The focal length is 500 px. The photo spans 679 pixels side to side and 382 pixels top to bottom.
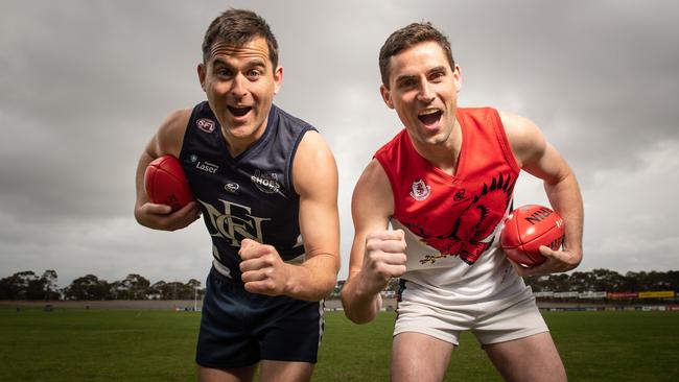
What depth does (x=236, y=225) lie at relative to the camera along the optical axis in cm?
385

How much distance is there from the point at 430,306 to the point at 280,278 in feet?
5.14

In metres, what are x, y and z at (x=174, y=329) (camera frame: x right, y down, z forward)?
(-8.31, 6.99, 25.25)

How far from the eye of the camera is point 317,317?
392 centimetres

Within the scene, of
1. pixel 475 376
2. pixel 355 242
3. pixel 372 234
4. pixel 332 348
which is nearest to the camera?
pixel 372 234

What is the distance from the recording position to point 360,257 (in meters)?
3.51

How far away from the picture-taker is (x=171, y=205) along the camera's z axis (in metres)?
4.05

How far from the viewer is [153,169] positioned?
4016 millimetres

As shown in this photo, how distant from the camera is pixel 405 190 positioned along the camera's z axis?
3738 millimetres

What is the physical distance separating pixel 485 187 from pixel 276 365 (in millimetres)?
2059

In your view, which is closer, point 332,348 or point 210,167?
point 210,167

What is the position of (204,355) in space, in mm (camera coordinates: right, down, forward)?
(-1107, 1346, 4090)

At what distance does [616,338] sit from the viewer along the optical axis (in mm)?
17969

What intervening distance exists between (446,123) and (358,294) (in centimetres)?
141

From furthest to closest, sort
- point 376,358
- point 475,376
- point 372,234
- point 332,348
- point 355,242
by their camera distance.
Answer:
point 332,348 → point 376,358 → point 475,376 → point 355,242 → point 372,234

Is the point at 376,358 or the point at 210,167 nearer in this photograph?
the point at 210,167

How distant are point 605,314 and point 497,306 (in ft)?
152

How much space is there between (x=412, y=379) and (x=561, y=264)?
1.45 metres

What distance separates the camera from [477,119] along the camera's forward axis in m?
3.98

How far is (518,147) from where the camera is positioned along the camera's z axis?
3936mm

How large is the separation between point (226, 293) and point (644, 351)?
14266 millimetres

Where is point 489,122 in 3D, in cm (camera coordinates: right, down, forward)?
(118, -54, 395)

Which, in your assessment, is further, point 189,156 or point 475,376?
point 475,376
